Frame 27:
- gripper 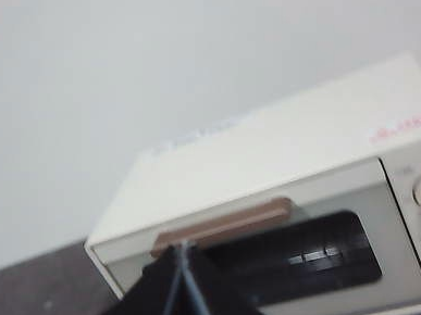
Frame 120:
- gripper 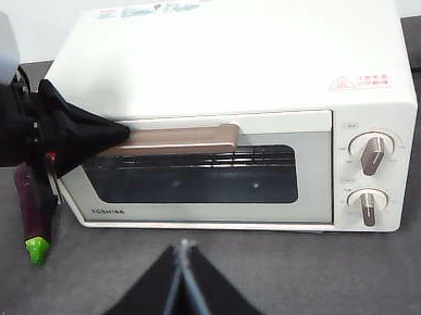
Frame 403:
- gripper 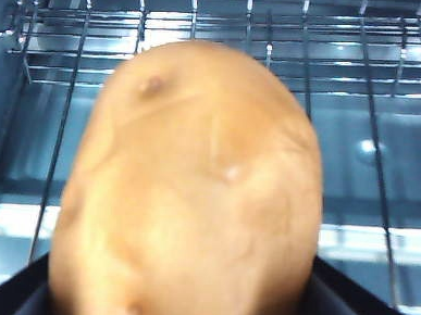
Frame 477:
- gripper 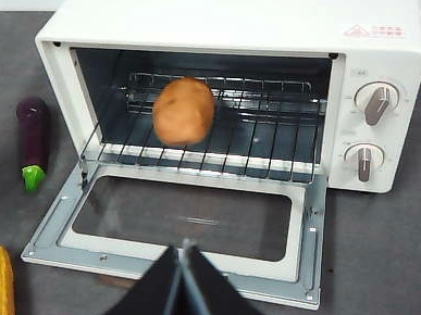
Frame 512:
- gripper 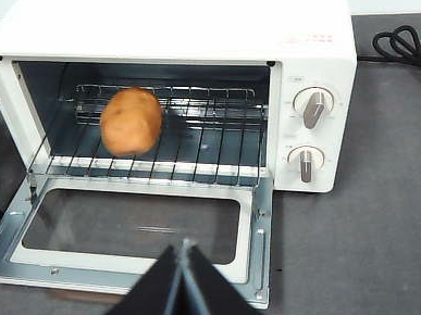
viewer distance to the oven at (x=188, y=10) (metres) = 0.506
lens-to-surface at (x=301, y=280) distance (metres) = 0.509
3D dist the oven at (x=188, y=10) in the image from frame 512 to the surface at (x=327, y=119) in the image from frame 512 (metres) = 0.179
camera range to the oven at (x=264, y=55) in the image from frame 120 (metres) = 0.474
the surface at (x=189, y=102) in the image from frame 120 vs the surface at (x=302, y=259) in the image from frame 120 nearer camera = surface at (x=189, y=102) in the image from frame 120
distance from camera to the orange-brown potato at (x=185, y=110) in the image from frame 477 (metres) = 0.493
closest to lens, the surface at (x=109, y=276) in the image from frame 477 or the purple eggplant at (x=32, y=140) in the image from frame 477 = surface at (x=109, y=276) in the image from frame 477
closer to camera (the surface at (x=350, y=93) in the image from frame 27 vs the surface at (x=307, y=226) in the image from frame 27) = surface at (x=307, y=226) in the image from frame 27
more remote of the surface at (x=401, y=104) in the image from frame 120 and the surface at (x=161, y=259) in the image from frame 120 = surface at (x=401, y=104) in the image from frame 120
